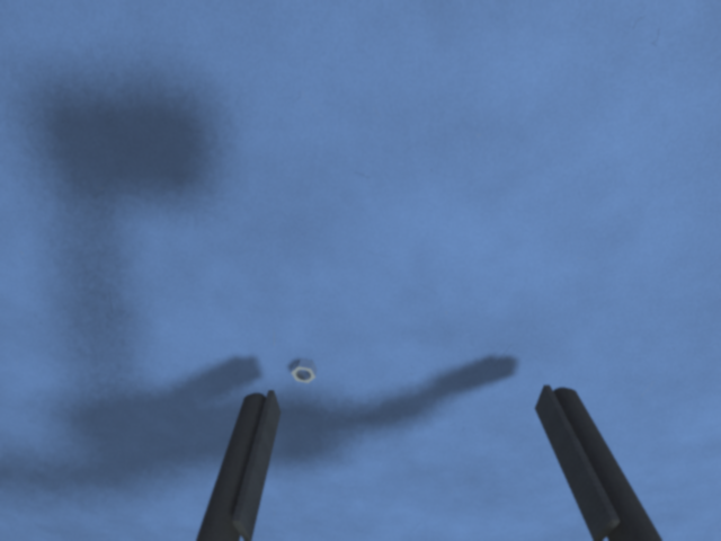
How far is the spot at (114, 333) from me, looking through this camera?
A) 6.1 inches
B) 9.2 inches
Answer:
A
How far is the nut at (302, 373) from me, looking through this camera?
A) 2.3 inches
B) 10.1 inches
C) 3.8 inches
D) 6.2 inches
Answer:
D
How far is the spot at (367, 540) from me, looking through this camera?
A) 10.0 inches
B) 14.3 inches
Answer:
A
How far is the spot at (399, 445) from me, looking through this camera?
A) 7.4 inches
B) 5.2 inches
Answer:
A
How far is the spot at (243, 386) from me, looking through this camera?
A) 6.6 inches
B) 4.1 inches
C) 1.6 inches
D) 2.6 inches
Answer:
A
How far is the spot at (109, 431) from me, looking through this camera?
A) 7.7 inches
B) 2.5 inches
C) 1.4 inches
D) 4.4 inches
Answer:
A
